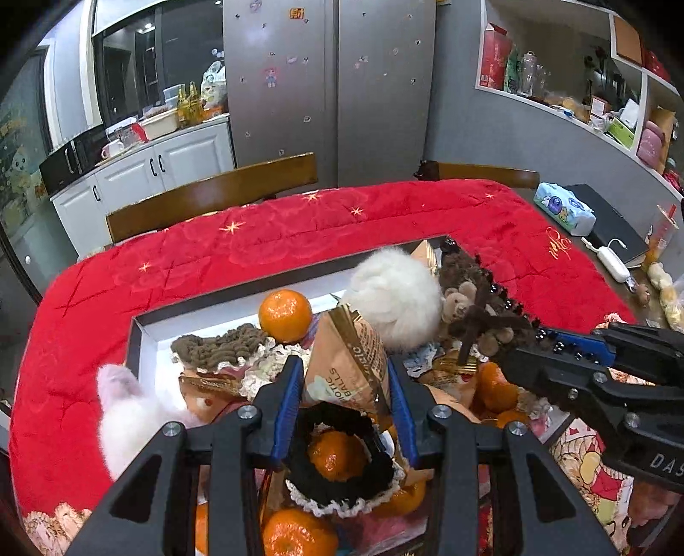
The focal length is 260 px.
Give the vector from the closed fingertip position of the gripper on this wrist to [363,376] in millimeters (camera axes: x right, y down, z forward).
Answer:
(7, -6, -42)

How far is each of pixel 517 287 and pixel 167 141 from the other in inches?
61.89

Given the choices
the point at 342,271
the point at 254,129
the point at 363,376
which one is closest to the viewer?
the point at 363,376

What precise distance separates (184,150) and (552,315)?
158.4 centimetres

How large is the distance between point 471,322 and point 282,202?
1.039 feet

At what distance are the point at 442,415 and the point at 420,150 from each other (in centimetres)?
132.5

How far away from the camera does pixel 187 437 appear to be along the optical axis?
62 mm

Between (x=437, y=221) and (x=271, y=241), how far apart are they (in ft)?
0.733

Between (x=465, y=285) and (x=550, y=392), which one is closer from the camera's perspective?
(x=550, y=392)

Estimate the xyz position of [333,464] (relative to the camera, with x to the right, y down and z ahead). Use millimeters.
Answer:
(-5, 83, 109)

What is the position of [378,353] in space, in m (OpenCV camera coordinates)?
(0.014, 0.023, 0.100)

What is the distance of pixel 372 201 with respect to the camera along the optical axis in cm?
36.1

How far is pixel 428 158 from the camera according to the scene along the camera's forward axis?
1.180 metres

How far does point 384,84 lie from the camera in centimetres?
82.8

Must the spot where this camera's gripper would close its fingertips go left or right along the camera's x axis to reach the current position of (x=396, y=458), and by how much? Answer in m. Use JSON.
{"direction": "right", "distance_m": 0.027}

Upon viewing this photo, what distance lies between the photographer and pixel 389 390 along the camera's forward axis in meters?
0.096

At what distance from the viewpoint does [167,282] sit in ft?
0.828

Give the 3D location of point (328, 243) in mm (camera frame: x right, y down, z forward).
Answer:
(-17, -58, 298)

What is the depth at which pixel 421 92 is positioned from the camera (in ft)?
2.905

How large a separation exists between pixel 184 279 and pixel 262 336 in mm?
160

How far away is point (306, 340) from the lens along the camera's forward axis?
0.621ft

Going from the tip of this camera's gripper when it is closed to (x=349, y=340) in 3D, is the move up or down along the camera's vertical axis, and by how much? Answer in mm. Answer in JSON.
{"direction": "up", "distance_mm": 19}

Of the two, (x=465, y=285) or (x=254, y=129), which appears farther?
(x=254, y=129)

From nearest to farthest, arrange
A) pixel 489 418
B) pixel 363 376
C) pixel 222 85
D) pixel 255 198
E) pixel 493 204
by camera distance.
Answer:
pixel 363 376 → pixel 489 418 → pixel 493 204 → pixel 255 198 → pixel 222 85

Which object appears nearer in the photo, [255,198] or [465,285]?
[465,285]

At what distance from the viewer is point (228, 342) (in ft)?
0.487

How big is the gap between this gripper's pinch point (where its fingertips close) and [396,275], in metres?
0.054
